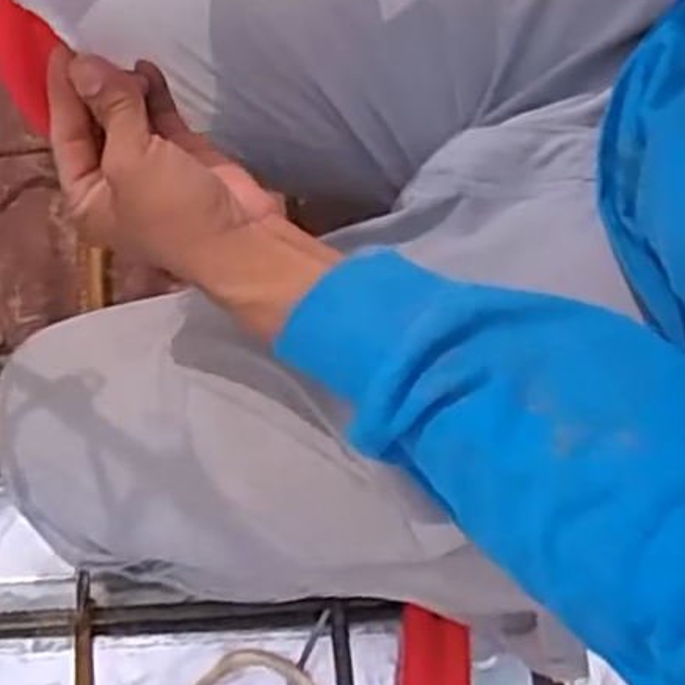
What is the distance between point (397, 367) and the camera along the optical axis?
396mm

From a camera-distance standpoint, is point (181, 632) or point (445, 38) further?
point (181, 632)

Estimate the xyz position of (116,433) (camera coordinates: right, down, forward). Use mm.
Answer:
(-119, 47, 533)

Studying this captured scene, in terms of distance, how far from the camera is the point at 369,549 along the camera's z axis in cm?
50.2

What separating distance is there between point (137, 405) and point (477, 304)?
208 millimetres

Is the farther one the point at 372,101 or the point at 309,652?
the point at 309,652

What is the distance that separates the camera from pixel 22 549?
702mm

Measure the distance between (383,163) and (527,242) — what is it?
0.09 m

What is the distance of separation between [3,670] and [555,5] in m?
0.51

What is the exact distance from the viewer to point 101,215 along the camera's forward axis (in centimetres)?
44.2

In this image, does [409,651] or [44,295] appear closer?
[409,651]

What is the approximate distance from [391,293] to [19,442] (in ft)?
0.90

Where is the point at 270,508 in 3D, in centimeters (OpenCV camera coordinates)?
(-3.6, 7.9, 50.0)

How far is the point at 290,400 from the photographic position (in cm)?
47.9

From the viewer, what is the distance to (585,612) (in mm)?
386

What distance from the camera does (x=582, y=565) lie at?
1.234 feet

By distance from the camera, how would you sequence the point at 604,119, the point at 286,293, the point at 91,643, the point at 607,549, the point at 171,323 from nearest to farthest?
1. the point at 607,549
2. the point at 286,293
3. the point at 604,119
4. the point at 171,323
5. the point at 91,643

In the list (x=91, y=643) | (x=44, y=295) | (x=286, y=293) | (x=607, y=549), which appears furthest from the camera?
(x=44, y=295)

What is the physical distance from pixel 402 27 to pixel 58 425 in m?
0.29

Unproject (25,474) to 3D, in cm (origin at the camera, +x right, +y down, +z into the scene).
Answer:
(-18.4, 7.6, 58.5)

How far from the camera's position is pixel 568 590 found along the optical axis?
1.266ft

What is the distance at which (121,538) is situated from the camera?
0.55m

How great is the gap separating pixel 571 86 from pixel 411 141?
8.3 cm
